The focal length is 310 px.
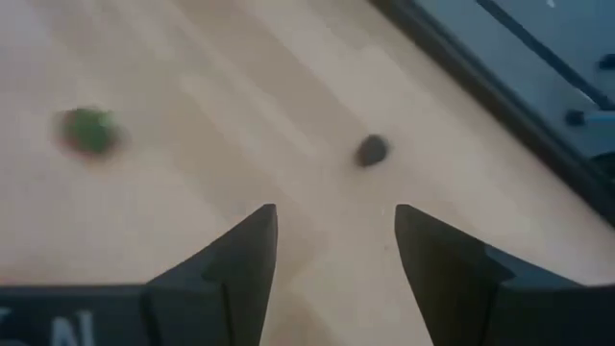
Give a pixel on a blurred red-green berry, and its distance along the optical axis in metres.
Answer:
[89,130], 0.209 metres

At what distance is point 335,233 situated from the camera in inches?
9.66

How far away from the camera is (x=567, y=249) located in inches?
11.19

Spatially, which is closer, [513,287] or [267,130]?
[513,287]

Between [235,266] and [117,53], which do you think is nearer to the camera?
[235,266]

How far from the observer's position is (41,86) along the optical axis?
0.227 metres

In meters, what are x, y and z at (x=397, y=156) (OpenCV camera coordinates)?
(0.077, -0.016, 0.272)

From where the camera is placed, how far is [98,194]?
8.57 inches

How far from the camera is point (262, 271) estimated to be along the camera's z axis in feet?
0.283

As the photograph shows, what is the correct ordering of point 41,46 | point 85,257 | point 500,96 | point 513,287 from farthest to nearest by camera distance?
point 500,96
point 41,46
point 85,257
point 513,287

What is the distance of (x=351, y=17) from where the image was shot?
0.976ft

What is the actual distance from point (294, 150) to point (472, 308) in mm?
203

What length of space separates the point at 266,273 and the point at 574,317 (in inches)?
2.72

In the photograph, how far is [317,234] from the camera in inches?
9.53

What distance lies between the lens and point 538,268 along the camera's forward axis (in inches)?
2.43

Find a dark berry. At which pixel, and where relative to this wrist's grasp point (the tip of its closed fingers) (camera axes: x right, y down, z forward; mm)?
(372,149), offset (42, -40, 154)

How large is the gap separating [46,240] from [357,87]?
26.3 centimetres

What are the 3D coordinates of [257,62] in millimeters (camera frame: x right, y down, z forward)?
(-46, -96, 267)

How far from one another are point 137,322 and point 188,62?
0.257 m
